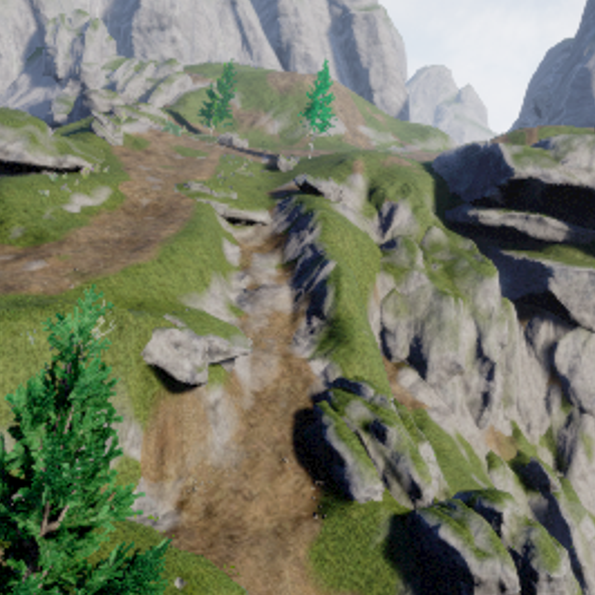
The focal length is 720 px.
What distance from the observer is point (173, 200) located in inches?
2253

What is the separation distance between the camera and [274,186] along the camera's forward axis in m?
69.7

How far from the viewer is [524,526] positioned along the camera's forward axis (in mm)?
32329

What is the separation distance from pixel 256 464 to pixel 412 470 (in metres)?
7.95

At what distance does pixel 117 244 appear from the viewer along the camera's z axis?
1862 inches

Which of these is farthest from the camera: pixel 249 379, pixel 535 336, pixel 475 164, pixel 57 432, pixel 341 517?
pixel 475 164

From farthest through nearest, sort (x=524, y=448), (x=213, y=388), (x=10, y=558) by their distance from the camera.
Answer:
(x=524, y=448), (x=213, y=388), (x=10, y=558)

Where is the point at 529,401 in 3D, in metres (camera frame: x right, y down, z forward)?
(20.51, 8.98, 61.89)

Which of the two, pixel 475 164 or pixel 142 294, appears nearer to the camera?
pixel 142 294

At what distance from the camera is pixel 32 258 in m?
43.8

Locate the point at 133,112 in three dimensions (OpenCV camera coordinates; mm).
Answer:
(-17036, -19820, 76922)

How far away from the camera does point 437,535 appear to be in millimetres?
32034

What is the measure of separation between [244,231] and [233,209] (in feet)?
7.03

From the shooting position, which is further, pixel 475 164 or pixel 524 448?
pixel 475 164

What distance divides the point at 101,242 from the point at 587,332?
1685 inches

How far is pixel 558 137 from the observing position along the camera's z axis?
67304 millimetres

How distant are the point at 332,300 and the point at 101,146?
31.7m

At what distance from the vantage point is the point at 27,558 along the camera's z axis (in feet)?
34.9

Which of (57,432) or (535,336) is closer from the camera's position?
(57,432)

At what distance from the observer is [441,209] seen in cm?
6977

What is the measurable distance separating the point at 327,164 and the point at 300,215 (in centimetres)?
1460

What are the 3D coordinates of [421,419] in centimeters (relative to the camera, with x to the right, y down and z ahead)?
(907, 852, 5130)

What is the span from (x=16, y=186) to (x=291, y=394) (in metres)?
24.9
